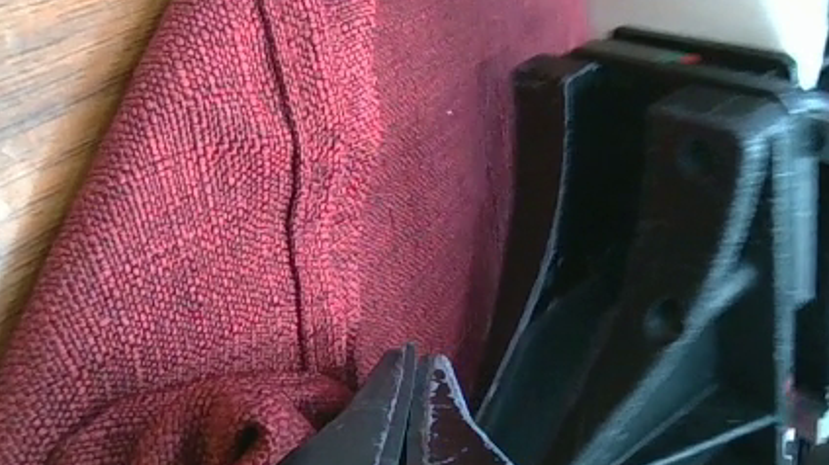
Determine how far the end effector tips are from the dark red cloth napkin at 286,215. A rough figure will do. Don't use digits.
forty-three millimetres
